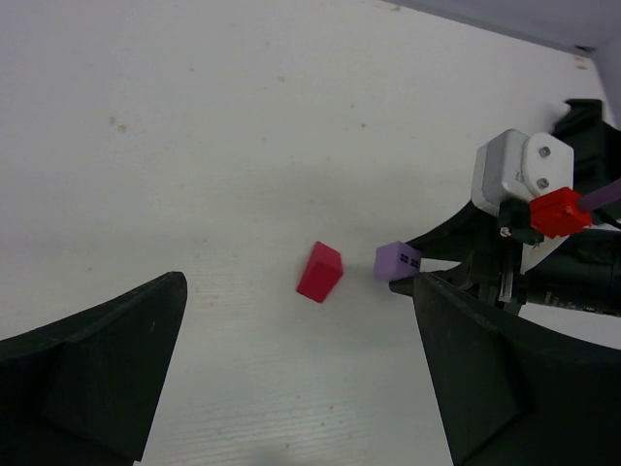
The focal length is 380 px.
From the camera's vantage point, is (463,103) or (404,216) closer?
(404,216)

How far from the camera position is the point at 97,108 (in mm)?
348

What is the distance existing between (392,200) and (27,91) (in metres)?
0.378

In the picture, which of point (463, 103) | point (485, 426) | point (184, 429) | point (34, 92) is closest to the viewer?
point (485, 426)

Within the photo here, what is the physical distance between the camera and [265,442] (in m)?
0.321

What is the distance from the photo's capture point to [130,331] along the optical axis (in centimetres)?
10.7

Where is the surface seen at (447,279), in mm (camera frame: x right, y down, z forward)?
(92, 30, 265)

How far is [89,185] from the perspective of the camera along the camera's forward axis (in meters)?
0.325

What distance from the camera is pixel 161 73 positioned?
0.386 m

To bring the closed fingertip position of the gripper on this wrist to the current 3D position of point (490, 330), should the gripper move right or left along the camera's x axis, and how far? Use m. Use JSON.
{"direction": "right", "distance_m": 0.047}

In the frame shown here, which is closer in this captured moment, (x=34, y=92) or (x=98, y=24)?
(x=34, y=92)

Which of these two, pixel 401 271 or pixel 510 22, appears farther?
pixel 510 22

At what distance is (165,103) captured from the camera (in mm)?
377

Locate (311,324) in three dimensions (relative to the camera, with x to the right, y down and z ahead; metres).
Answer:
(-0.005, 0.086, 0.369)

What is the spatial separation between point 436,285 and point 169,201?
289mm

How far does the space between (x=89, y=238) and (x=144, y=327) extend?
0.241 metres

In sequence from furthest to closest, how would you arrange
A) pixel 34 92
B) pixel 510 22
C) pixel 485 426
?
1. pixel 510 22
2. pixel 34 92
3. pixel 485 426

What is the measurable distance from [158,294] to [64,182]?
0.259 m

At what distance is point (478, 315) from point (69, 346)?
9.6 cm

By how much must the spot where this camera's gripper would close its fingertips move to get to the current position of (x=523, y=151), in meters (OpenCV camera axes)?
(0.113, -0.067, 0.043)

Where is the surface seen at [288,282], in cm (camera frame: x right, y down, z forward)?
(-2.8, 4.5, 37.3)

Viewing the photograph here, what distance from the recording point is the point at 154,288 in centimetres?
12.5

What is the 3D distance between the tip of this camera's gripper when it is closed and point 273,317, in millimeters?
217

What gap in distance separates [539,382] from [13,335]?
0.337 m

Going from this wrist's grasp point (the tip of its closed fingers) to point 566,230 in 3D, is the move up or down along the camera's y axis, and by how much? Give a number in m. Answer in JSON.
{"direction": "up", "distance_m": 0.027}

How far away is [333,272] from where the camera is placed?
1.184ft

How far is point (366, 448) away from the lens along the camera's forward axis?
0.354 meters
